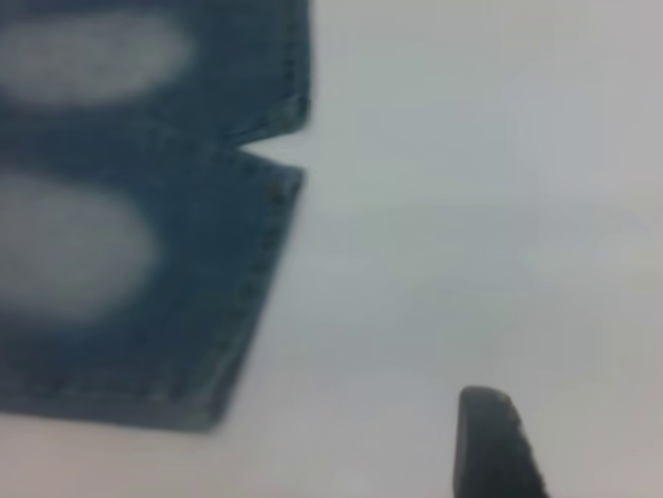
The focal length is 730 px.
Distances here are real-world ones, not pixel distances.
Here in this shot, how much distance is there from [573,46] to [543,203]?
0.430 ft

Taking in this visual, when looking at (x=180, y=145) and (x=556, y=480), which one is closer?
(x=556, y=480)

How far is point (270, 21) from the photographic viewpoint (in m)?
0.563

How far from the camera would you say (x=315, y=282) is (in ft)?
1.485

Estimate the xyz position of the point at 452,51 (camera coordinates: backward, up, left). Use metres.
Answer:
(-0.525, 0.142, -0.087)

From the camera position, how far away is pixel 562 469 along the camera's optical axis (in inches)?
15.04

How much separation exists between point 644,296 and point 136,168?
337 millimetres

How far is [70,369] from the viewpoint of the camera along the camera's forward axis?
447 mm

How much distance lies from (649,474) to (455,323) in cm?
12.5

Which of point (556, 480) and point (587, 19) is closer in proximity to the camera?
point (556, 480)

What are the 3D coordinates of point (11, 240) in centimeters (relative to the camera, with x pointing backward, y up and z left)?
(-49.7, 0.6, 21.4)

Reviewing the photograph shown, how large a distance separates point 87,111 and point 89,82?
0.028 m

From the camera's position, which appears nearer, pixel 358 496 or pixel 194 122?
pixel 358 496

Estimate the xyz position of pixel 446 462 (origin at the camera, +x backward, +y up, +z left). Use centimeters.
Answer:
(-39.2, -11.4, -6.1)

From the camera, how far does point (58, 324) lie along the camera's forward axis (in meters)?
0.462

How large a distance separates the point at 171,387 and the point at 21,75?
0.957 feet

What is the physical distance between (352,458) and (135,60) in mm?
342

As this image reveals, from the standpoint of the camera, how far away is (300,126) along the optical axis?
51.1 cm

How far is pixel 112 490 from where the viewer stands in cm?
41.1

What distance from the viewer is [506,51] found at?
51.8 cm

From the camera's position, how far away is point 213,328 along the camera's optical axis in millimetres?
446
